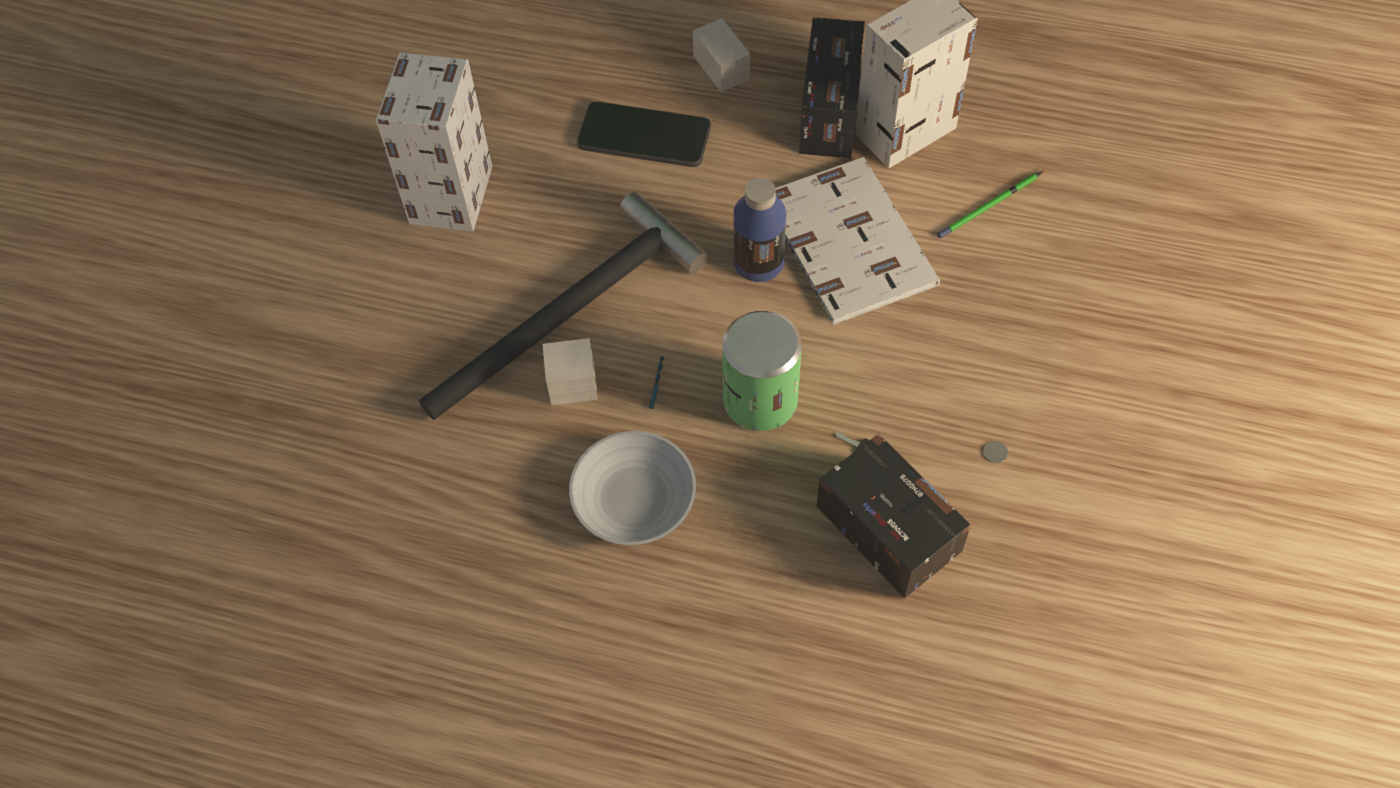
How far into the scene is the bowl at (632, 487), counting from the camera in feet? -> The depth is 4.6 feet.
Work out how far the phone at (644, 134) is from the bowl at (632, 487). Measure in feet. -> I get 1.4 feet.
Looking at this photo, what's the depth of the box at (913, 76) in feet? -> It's 4.9 feet away.
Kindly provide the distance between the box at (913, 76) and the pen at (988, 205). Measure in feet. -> They're about 0.6 feet apart.
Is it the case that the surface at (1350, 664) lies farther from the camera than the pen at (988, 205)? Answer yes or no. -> No.
